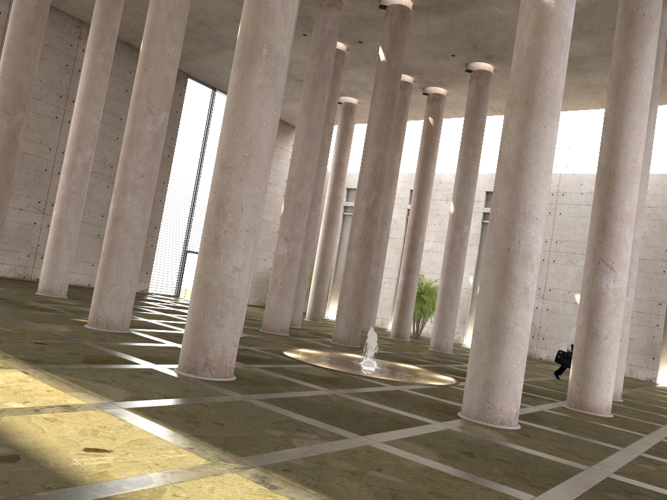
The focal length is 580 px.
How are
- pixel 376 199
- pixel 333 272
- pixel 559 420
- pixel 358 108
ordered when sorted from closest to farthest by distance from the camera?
pixel 559 420, pixel 376 199, pixel 358 108, pixel 333 272

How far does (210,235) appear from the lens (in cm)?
817

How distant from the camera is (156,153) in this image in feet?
38.6

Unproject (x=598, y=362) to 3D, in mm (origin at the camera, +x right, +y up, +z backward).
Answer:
(4974, -2123, -10852)

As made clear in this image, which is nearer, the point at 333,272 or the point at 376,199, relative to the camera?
the point at 376,199

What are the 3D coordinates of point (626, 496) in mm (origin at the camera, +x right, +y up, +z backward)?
(2801, -2353, -5514)

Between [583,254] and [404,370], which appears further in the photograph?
[583,254]

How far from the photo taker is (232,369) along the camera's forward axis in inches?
327

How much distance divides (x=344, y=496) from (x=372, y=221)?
12977 mm

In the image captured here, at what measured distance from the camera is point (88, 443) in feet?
14.8

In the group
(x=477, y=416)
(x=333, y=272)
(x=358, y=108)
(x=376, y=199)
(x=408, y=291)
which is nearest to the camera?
(x=477, y=416)

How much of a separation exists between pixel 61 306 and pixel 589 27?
16849 millimetres

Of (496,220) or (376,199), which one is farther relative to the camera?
(376,199)

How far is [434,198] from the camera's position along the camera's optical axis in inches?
1146

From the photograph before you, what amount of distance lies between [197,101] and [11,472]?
26080mm

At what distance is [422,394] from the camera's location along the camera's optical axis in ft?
32.0

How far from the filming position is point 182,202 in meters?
28.0

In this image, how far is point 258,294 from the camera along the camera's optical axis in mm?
32103

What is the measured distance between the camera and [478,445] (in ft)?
21.8

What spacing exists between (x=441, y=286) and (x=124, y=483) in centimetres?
1756

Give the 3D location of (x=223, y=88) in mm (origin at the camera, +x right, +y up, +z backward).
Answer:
(-5471, 7989, -28626)

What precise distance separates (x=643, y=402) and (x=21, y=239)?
844 inches

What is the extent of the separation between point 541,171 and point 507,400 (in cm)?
327
